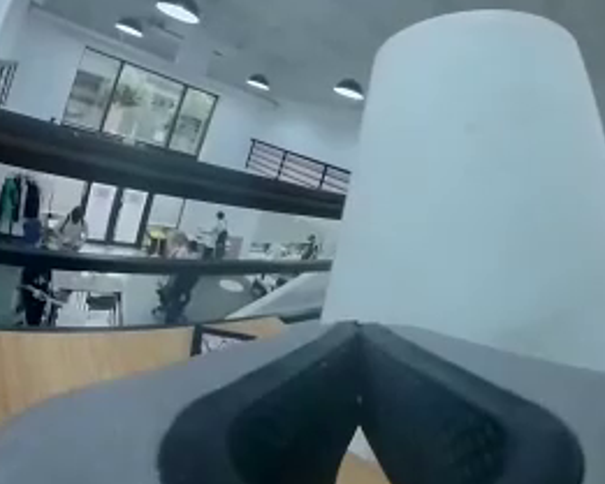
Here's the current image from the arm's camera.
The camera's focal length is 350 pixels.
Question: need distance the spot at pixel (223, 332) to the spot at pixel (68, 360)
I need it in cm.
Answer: 27.3 centimetres.

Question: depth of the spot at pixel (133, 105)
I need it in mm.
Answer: 7212 millimetres.

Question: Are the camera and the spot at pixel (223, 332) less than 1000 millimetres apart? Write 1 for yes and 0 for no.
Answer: 1

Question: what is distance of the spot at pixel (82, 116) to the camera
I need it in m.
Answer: 6.848 metres.

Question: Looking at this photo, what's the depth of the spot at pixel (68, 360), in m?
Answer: 0.492 metres.

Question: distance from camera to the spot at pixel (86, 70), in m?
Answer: 6.485 metres.

